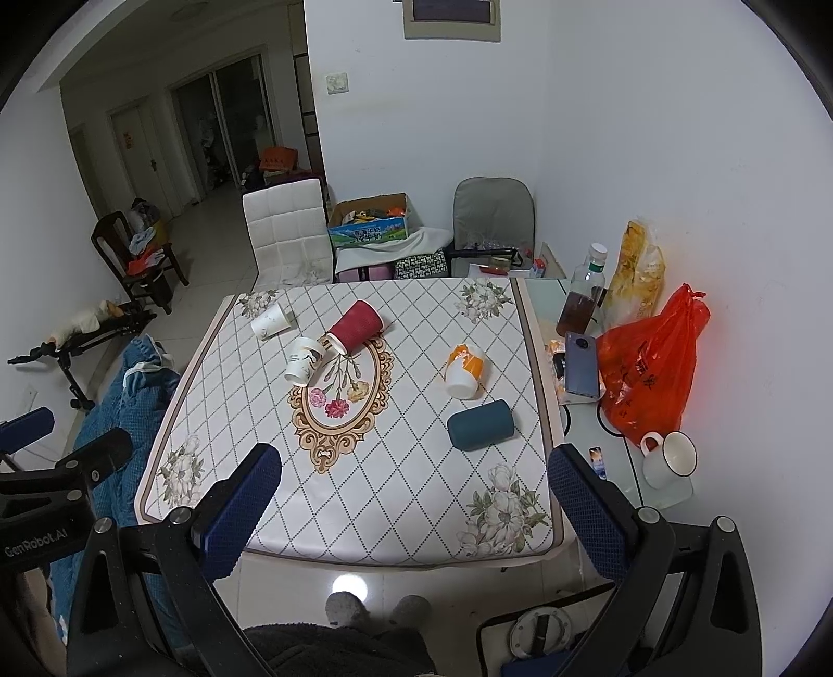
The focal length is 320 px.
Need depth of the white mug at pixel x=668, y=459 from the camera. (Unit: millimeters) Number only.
473
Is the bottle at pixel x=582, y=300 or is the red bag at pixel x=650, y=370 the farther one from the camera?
bottle
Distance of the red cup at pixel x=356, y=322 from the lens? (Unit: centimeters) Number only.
72.5
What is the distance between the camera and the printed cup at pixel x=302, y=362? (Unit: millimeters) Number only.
674
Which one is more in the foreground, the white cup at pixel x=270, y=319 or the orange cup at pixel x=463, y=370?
orange cup
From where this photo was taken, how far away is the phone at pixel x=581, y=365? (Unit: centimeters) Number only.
63.8
